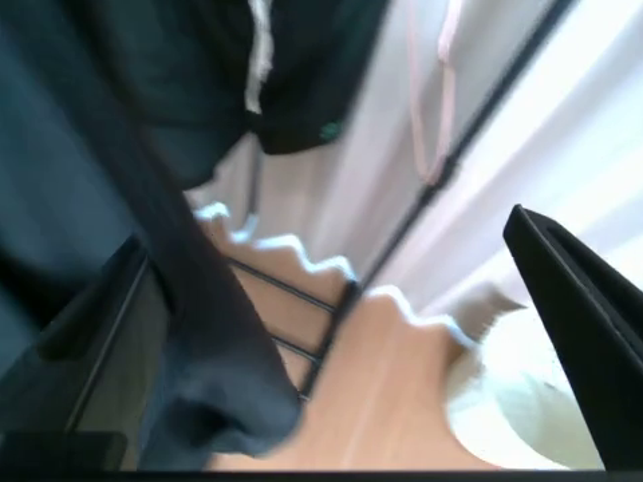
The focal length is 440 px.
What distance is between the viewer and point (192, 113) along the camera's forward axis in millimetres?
637

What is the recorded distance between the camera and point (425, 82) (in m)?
0.79

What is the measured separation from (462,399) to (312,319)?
0.48m

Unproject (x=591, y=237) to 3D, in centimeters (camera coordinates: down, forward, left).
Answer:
(-0.7, 88.5, -54.7)

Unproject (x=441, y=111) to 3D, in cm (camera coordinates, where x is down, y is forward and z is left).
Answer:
(-23.8, 80.4, -22.1)

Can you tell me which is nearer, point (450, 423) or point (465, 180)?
point (465, 180)

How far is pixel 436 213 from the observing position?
1063mm

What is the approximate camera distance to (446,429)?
4.177ft

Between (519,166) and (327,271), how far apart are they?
728 millimetres

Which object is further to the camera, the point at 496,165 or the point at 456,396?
the point at 456,396

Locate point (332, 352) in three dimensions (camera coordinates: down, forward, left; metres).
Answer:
(0.335, 1.312, -0.035)

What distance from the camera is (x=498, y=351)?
1354 mm

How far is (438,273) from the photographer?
47.66 inches

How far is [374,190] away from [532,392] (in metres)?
0.82

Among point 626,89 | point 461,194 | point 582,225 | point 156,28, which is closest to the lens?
point 156,28

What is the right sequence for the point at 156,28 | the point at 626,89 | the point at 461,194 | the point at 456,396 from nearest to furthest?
the point at 156,28, the point at 626,89, the point at 461,194, the point at 456,396

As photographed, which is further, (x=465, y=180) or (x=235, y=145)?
(x=465, y=180)

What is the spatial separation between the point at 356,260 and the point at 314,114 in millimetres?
683

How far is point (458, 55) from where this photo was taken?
0.73 meters

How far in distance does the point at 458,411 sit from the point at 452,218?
52.7cm

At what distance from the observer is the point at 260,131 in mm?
759

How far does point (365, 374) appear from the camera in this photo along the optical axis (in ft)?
4.27

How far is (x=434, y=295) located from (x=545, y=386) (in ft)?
1.50
